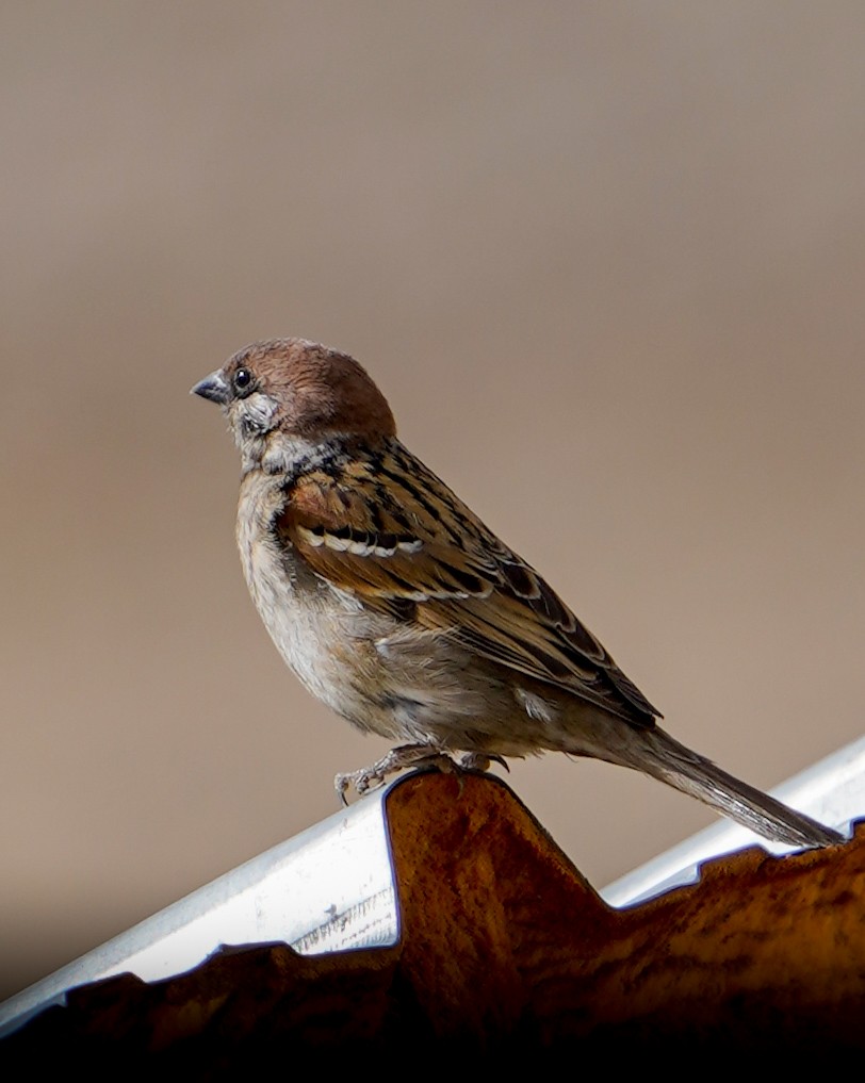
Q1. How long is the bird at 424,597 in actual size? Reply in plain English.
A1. Around 5.1 inches, longest side.

